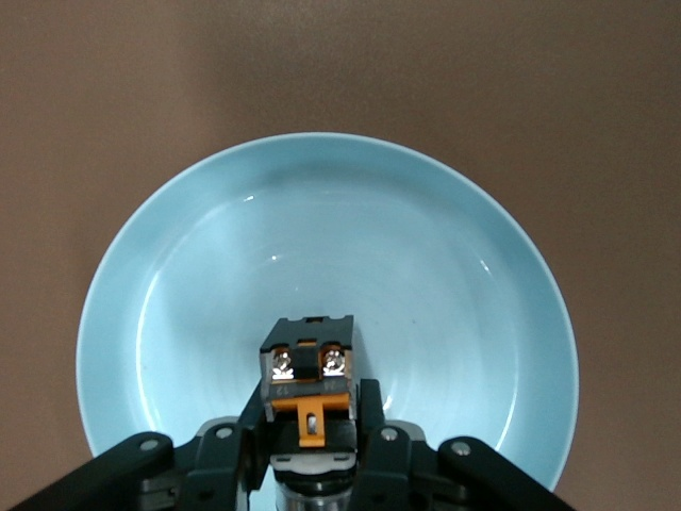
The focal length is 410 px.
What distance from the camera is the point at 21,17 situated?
0.541 ft

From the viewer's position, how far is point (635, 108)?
0.498 feet

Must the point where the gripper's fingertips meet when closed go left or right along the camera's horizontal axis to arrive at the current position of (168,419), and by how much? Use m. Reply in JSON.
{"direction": "left", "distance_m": 0.064}

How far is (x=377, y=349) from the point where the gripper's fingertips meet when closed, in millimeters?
35

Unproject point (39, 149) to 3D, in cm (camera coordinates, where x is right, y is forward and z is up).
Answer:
(-12.7, 17.1, 4.6)

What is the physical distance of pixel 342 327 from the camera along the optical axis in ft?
0.46

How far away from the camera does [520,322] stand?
0.509ft

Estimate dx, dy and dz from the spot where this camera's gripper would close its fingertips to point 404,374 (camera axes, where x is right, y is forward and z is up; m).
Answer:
(0.035, 0.001, 0.016)

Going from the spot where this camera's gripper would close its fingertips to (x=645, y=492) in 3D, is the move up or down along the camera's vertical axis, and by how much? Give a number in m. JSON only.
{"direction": "down", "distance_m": 0.032}

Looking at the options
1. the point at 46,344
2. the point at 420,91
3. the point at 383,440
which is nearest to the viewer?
the point at 383,440

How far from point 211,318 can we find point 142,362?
0.04 m

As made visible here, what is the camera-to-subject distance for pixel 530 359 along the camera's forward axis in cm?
15.6

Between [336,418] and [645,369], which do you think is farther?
[645,369]

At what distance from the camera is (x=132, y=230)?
0.15 m

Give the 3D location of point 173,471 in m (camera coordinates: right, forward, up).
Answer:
(-0.045, 0.108, -0.056)

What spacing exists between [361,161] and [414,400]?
9.7 centimetres

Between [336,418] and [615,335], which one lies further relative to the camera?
[615,335]

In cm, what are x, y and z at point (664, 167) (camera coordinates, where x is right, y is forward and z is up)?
(12.0, 15.3, 3.5)

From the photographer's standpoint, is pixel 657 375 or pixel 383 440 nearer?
pixel 383 440

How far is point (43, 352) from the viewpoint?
18.0cm

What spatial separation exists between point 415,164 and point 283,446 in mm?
103

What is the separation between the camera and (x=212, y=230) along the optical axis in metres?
0.16

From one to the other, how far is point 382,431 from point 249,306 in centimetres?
7.6

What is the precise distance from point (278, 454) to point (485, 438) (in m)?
0.09

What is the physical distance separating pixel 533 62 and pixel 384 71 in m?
0.06

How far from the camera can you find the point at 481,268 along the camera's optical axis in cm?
15.5

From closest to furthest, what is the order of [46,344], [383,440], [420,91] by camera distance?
[383,440], [420,91], [46,344]
